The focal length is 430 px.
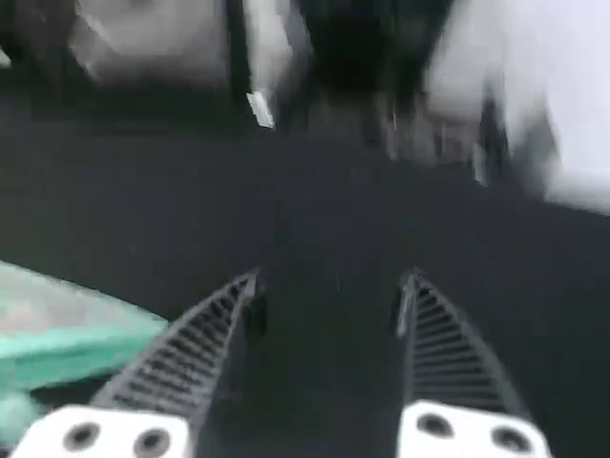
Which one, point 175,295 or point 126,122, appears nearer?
point 175,295

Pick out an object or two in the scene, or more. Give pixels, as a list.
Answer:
- pouch (67,320)

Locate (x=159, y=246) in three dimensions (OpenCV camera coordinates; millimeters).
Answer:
(-120, 20, 371)

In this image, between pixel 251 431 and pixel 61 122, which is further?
pixel 61 122

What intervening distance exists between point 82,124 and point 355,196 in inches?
12.01

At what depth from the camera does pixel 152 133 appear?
466 mm

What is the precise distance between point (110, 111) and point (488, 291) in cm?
43.3

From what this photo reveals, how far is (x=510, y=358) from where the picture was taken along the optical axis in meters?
0.327

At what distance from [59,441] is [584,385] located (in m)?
0.361

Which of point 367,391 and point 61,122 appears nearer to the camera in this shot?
point 367,391

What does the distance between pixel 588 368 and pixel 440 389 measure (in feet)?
1.037

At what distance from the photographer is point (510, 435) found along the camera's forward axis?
7.7 cm

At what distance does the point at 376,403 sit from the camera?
0.300 metres

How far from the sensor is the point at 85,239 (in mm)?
371

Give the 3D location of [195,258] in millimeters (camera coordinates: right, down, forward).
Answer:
(-88, 29, 366)

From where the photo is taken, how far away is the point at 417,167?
0.454 metres

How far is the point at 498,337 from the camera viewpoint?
33.8 centimetres

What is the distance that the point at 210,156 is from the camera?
0.448m
